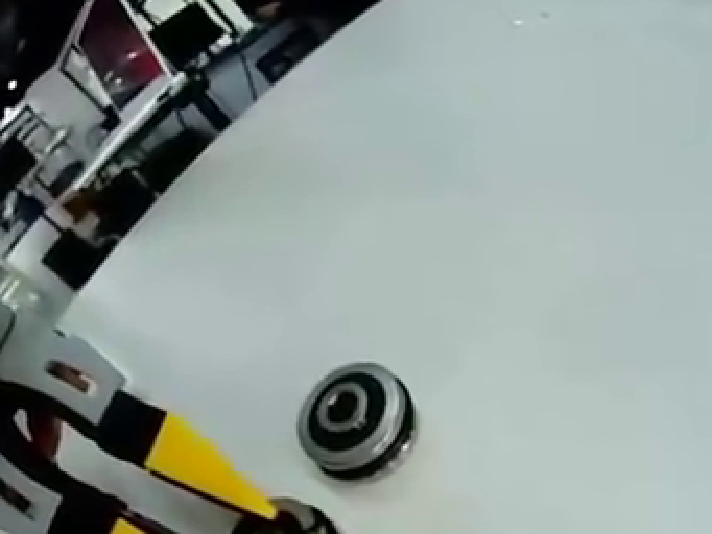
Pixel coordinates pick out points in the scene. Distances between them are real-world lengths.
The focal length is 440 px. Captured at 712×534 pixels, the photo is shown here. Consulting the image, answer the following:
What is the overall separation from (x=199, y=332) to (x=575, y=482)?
23.6 centimetres

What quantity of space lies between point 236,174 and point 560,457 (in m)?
0.43

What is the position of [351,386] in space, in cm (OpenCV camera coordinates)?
(-0.1, 4.3, 15.5)

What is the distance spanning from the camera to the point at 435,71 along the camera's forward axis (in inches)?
15.69

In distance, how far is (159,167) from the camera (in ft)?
7.93

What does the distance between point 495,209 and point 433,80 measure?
0.22 metres

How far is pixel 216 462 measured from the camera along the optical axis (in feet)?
0.42

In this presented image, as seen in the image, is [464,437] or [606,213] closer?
[464,437]

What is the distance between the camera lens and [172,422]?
0.432ft

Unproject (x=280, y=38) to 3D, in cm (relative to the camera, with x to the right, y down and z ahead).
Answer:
(-31.2, -113.4, 194.4)

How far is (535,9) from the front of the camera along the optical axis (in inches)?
16.52

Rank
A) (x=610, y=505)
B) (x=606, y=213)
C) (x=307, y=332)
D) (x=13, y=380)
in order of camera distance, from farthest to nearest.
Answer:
(x=307, y=332) > (x=606, y=213) > (x=13, y=380) > (x=610, y=505)

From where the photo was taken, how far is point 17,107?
3896 millimetres

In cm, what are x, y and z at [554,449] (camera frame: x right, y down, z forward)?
(6.6, 5.5, 12.4)

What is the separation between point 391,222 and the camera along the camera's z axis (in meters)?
0.25

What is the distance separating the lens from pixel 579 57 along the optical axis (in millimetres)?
296

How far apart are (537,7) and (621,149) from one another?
1.097 feet

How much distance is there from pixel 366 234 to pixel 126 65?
2.259 feet

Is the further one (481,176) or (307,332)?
(481,176)

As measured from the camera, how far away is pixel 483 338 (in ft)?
0.55

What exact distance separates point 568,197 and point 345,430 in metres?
0.15

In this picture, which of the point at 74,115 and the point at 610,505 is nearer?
the point at 610,505

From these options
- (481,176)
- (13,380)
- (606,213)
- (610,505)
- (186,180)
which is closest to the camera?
(610,505)
